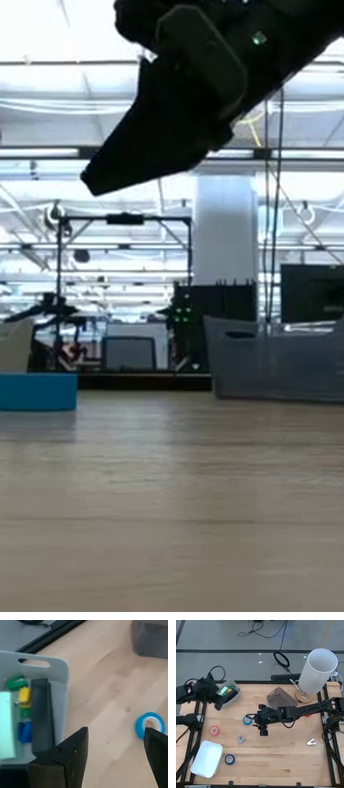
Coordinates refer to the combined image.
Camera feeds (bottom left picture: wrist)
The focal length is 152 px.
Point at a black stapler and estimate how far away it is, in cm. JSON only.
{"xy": [42, 721], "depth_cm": 25.1}
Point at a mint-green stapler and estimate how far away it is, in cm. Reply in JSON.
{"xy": [2, 725], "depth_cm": 24.5}
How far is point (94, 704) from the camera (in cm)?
34.2
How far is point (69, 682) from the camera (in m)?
0.348
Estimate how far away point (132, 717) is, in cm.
35.0
